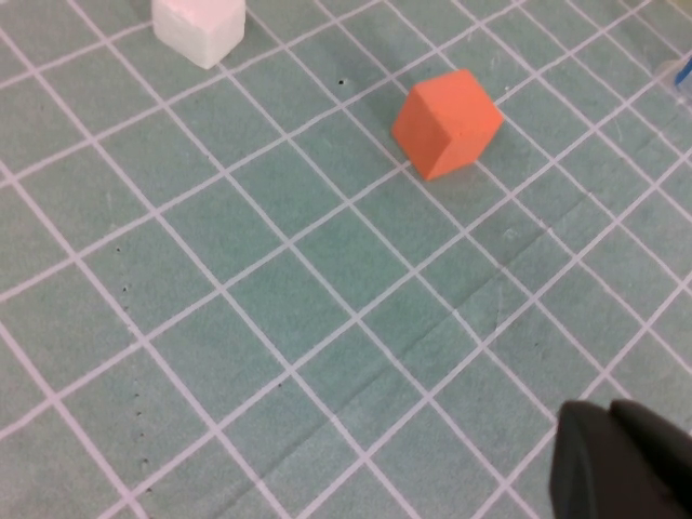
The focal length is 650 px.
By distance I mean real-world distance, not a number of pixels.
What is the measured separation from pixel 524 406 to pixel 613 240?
0.12 meters

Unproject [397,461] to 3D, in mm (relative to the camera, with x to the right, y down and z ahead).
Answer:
(25, 82, 279)

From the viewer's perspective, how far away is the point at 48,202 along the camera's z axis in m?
0.29

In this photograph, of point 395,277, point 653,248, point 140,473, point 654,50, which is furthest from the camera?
point 654,50

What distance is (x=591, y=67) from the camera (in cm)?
42.4

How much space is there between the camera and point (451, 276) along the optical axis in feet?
1.07

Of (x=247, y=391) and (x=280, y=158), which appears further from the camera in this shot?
(x=280, y=158)

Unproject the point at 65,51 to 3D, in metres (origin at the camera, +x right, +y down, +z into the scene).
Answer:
(-0.138, -0.110, 0.333)

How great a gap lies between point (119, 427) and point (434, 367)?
0.14 meters

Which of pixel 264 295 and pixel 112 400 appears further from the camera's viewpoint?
pixel 264 295

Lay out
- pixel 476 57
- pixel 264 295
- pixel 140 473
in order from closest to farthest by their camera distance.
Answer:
pixel 140 473 → pixel 264 295 → pixel 476 57

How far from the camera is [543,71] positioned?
41.0cm

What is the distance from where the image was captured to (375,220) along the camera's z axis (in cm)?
33.1

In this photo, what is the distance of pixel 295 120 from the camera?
0.35 m

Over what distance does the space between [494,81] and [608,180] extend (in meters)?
0.09

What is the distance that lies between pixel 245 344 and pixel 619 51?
32.7 centimetres

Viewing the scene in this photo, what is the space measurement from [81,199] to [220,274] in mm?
71

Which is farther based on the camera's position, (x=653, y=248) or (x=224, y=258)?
(x=653, y=248)

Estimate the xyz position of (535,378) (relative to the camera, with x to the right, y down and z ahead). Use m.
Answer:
(0.094, 0.053, 0.313)

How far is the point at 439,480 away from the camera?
0.917ft

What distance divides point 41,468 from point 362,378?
5.21 inches

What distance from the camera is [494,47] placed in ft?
1.34

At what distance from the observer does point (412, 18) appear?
1.321 ft
